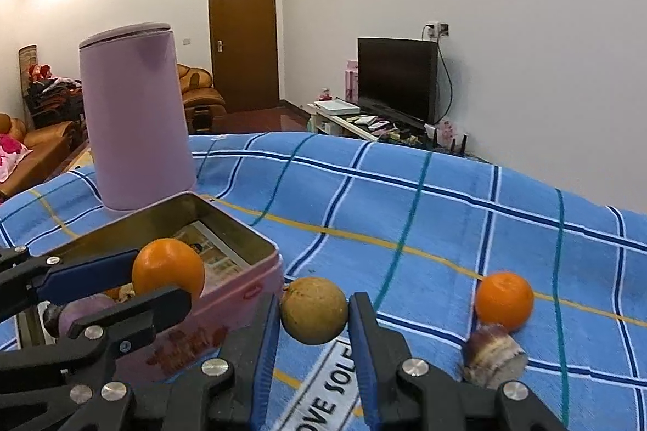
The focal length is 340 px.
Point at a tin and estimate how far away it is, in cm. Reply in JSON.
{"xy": [247, 231], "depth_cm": 26.2}
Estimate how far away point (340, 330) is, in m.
0.113
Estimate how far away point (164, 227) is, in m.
0.316
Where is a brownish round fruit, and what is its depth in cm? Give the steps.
Location: (313, 307)
Edges: (280, 311), (348, 311)
Span in the image = 348 - 280 = 68 px
True span ≈ 2.3 cm
Depth = focal length * true span / span in the image = 340 * 2.3 / 68 = 11.5 cm
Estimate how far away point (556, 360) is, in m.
0.178
